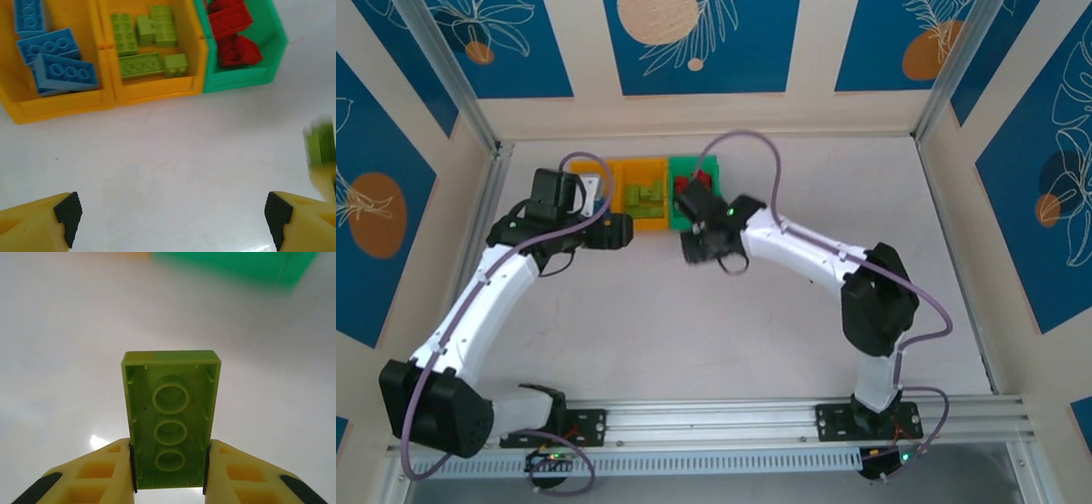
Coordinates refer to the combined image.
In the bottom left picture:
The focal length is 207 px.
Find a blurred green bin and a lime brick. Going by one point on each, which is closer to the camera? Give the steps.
Blurred green bin: at (237, 265), depth ≈ 16.2 cm
Lime brick: at (170, 409), depth ≈ 7.9 cm
Compare the depths: 7.9 < 16.2
Closer: lime brick
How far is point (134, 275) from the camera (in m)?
0.209
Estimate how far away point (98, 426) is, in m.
0.221
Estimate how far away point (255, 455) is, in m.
0.199
